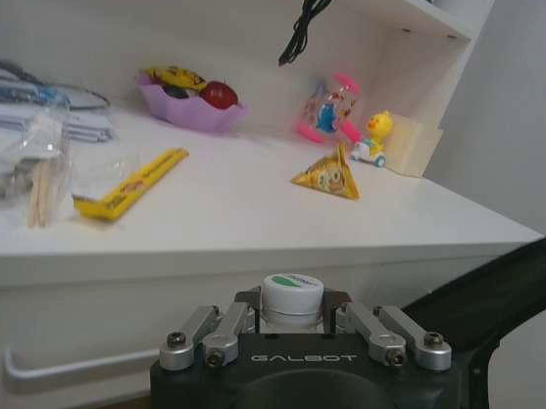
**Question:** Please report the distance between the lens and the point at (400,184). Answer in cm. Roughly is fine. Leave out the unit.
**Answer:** 79

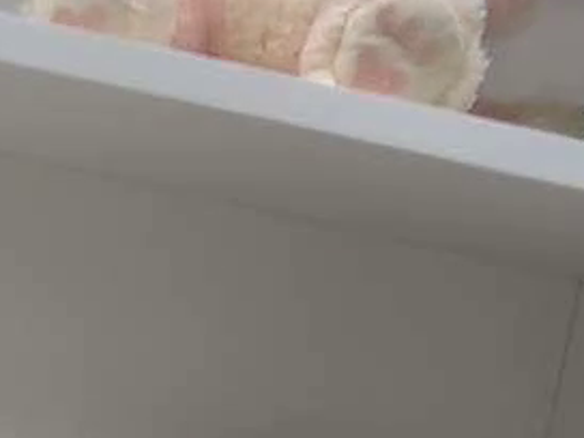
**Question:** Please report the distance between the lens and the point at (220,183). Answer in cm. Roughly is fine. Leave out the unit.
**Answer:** 48

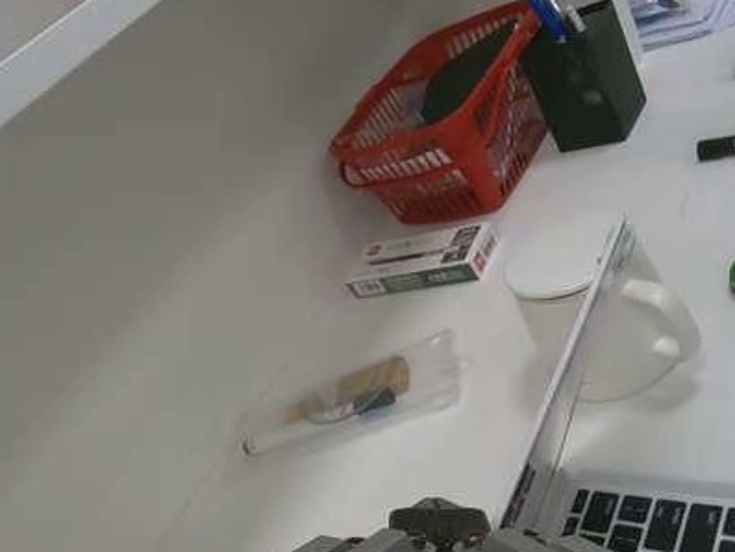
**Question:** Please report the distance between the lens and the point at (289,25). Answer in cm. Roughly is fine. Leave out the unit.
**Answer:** 76

